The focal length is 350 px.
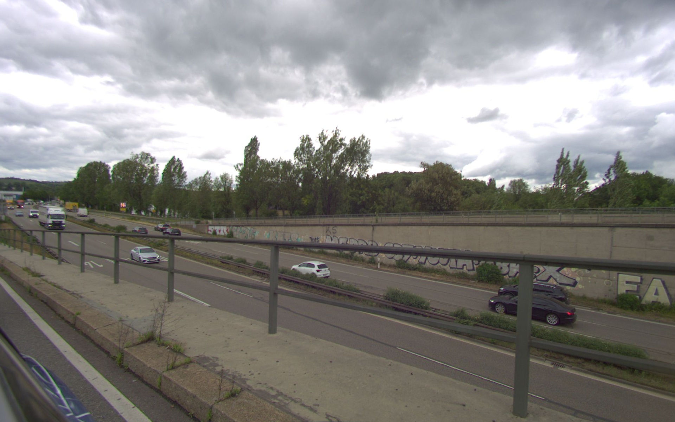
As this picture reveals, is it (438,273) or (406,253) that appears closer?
(438,273)

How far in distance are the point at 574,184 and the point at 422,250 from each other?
17.7 m

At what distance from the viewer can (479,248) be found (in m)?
32.7

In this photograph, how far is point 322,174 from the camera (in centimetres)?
6126

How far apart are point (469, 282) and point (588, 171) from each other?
22457 mm

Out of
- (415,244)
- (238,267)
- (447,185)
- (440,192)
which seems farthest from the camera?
(447,185)

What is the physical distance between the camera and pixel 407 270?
37121 millimetres

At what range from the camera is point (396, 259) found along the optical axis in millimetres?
38767

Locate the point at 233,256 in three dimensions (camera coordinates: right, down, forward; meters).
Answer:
(-12.44, 5.65, 44.13)

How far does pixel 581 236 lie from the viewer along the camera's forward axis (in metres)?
27.6

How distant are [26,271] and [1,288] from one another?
1.41 m

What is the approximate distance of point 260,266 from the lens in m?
31.7

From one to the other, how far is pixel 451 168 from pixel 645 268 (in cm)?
2435

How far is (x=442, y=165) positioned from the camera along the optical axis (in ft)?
157

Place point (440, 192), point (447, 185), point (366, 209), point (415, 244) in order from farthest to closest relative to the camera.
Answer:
point (366, 209) → point (447, 185) → point (440, 192) → point (415, 244)

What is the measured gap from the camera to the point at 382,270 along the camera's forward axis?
37086 mm

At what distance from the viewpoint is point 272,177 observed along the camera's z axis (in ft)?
205

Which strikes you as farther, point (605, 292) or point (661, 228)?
point (605, 292)

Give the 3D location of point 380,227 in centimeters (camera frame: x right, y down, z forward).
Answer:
(555, 200, 4020)

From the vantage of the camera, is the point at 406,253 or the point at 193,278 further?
the point at 406,253

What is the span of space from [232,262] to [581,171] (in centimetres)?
4156

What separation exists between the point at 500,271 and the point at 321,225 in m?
22.6

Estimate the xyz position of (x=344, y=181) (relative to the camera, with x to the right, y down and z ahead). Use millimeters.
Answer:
(2125, -4992, 63691)
